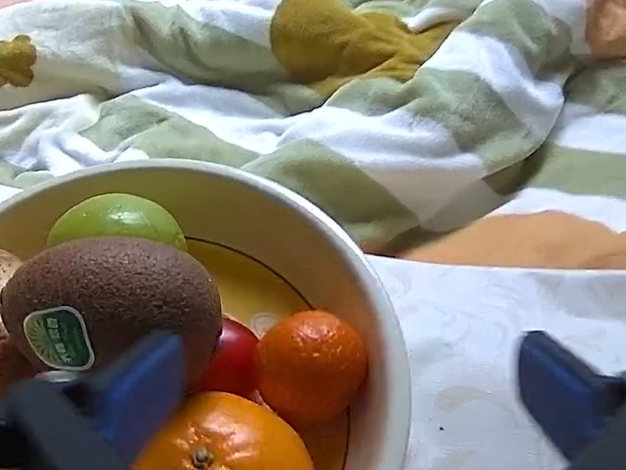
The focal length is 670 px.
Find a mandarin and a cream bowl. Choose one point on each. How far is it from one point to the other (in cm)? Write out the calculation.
Mandarin: pixel (313, 363), depth ≈ 18.8 cm
Cream bowl: pixel (389, 341), depth ≈ 19.3 cm
Gap across the image ≈ 2.3 cm
Depth gap = 19.3 - 18.8 = 0.5 cm
Total distance = √(gap across the image² + depth gap²) = √(2.3² + 0.5²) = 2.4 cm
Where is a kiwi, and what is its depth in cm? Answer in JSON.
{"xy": [116, 301], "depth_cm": 15.6}
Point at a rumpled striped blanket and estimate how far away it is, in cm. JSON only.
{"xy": [335, 37], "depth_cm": 60.1}
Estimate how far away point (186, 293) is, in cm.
16.5
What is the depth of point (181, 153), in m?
0.56
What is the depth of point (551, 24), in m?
0.59
